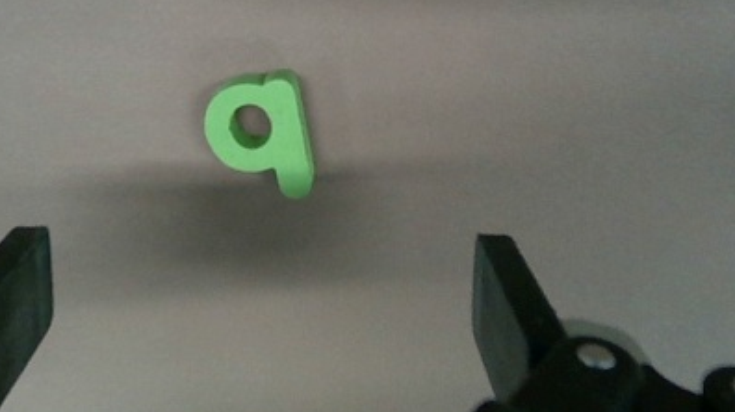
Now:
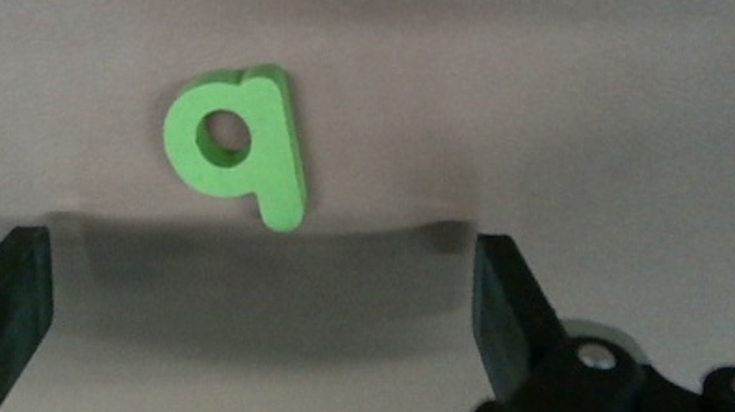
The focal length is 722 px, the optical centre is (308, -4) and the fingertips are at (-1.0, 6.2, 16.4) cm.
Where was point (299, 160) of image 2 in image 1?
[309, 143]
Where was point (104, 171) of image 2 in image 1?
[154, 149]
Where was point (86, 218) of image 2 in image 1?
[137, 184]
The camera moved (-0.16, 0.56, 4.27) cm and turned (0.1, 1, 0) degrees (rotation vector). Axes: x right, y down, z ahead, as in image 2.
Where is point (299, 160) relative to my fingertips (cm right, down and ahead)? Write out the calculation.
Same point in image 1: (309, 143)
Lens distortion: small
Corrected for the turn = (309, 143) rotated by (-0.1, -1, 0) degrees = (296, 144)
Shift in y = 144 − 160 = -16 px
Pixels from centre = 144 − (-4) = 148 px
Depth = (focal length × move down − pixels from centre × move ahead) ÷ shift = (722 × 0.56 − 148 × 4.27) ÷ (-16) = (404.32 − 631.96) ÷ (-16) = -227.64 ÷ (-16) = 14.2 cm
Right of the camera = (x − centre x) × depth ÷ focal length = (299 − 308) × 14.2 ÷ 722 = -0.2 cm
Down from the camera = (y − centre y) × depth ÷ focal length = (160 − (-4)) × 14.2 ÷ 722 = 3.2 cm
From the fingertips = (right, down, depth) − fingertips = (-0.2, 3.2, 14.2) − (-1.0, 6.2, 16.4) = (0.8, -3.0, -2.2) cm
Between the fingers? no
